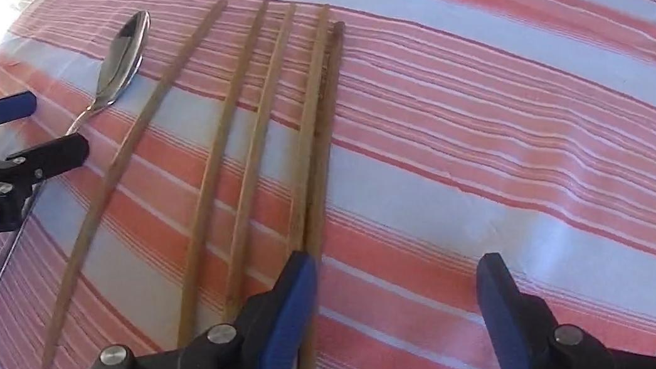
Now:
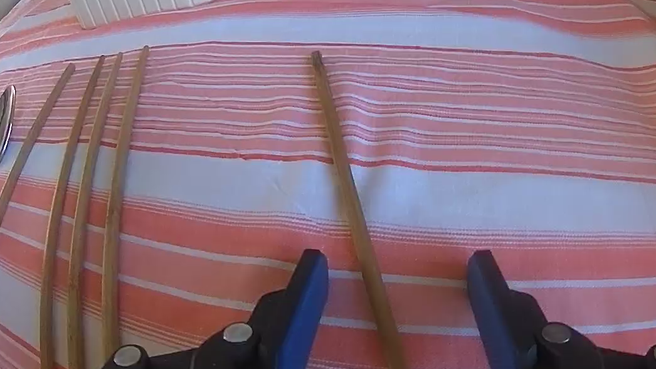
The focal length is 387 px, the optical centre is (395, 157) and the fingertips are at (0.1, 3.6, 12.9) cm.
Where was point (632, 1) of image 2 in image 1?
out of view
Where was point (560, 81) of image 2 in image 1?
out of view
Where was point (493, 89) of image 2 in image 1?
out of view
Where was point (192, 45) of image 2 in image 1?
[386, 19]
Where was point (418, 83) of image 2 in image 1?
[631, 142]
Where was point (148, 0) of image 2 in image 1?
out of view
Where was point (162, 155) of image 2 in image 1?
[356, 155]
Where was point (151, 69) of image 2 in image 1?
[335, 37]
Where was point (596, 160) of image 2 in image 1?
out of view
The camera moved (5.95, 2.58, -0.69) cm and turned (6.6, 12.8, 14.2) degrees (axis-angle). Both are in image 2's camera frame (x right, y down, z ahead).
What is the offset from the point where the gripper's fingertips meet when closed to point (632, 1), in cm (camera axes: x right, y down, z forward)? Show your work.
In image 1: out of view, so can't triangulate
Depth ≈ 23.1 cm
Right of the camera ≈ 17.7 cm
Down from the camera ≈ -11.6 cm
From the fingertips = (right, down, depth) − fingertips = (17.7, -11.6, 23.1) − (0.1, 3.6, 12.9) = (17.6, -15.2, 10.2) cm
Is that point where the fingertips would close? no
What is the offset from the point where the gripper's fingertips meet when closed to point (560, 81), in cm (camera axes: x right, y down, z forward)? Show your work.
In image 1: out of view, so can't triangulate
Depth ≈ 18.4 cm
Right of the camera ≈ 8.5 cm
Down from the camera ≈ -3.9 cm
From the fingertips = (right, down, depth) − fingertips = (8.5, -3.9, 18.4) − (0.1, 3.6, 12.9) = (8.4, -7.5, 5.5) cm
Is that point where the fingertips would close? no
